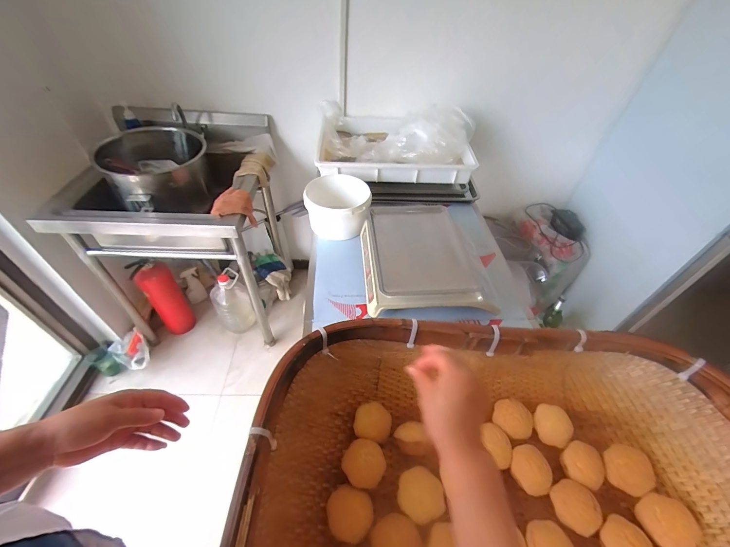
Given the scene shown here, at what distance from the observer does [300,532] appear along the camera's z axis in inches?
18.07

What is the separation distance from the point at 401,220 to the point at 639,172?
1.180 metres

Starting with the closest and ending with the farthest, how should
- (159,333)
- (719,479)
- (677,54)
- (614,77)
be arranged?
(719,479) < (677,54) < (614,77) < (159,333)

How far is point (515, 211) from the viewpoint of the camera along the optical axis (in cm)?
159.5

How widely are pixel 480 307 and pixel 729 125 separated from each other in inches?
51.47

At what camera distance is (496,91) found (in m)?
1.386

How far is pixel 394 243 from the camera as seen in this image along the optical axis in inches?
34.44

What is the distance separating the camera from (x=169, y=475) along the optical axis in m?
1.215

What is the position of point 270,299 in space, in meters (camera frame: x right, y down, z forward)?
(-0.465, 0.126, 1.557)

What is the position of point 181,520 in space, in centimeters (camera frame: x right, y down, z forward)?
(-66.8, 90.0, 114.7)

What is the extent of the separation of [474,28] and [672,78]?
0.742m

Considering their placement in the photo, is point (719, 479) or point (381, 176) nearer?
point (719, 479)

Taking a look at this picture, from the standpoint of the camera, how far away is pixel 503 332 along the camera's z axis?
55.0cm

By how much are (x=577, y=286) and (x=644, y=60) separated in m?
0.952

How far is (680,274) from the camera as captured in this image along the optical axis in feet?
3.130

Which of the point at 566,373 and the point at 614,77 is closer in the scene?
the point at 566,373

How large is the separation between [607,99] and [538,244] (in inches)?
25.28

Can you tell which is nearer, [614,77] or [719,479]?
[719,479]

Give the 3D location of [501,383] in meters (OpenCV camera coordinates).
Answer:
(0.275, 0.221, 0.633)

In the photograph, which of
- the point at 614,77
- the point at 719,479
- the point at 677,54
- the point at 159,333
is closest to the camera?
the point at 719,479

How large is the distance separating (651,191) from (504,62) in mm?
834

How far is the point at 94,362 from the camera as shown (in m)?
1.311

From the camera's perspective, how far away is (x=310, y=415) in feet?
1.794
